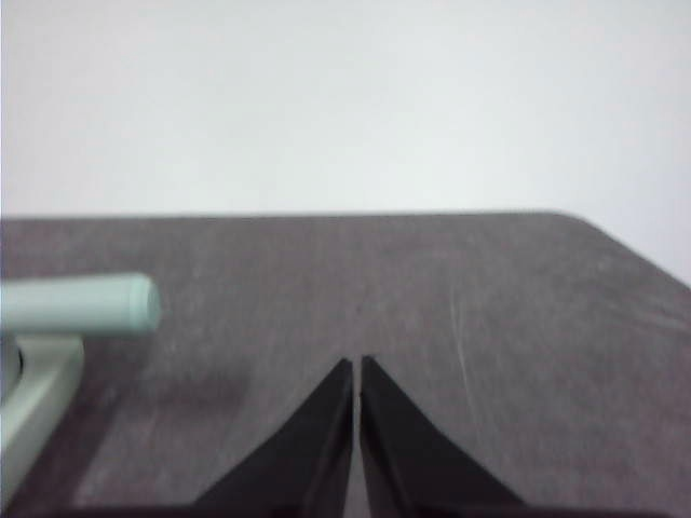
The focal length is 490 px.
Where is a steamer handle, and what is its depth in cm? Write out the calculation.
Position in the image: (82, 303)
Endpoints: (80, 276), (80, 334)
Size in the image = 334 − 276 = 58 px
Physical size ≈ 3.2 cm
Depth = focal length × physical size ÷ size in the image = 490 × 3.2 ÷ 58 = 27.0 cm
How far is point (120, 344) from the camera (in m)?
0.414
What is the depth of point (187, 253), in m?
0.598
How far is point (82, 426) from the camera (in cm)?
32.7
